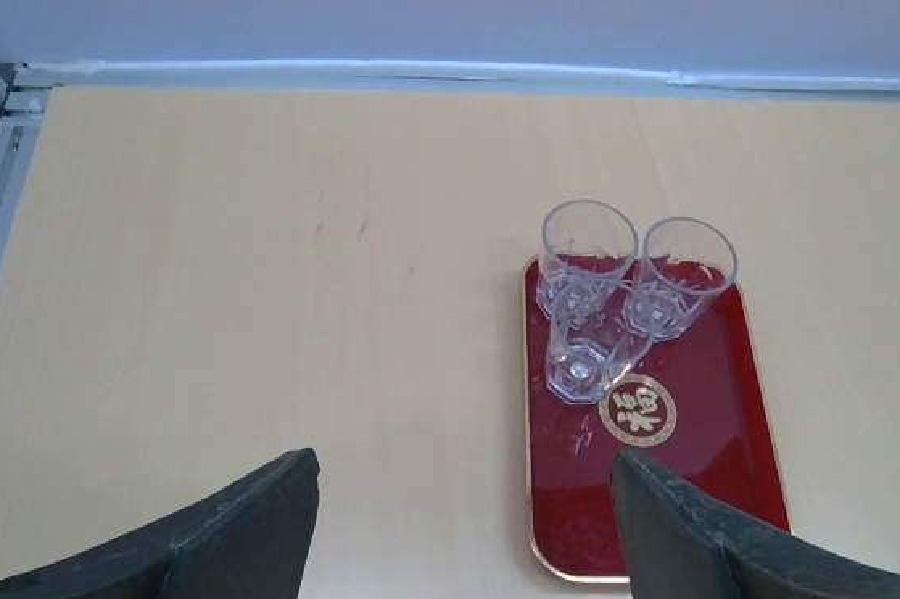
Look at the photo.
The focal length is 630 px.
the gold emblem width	4.9cm
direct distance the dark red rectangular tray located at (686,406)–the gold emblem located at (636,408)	3.6cm
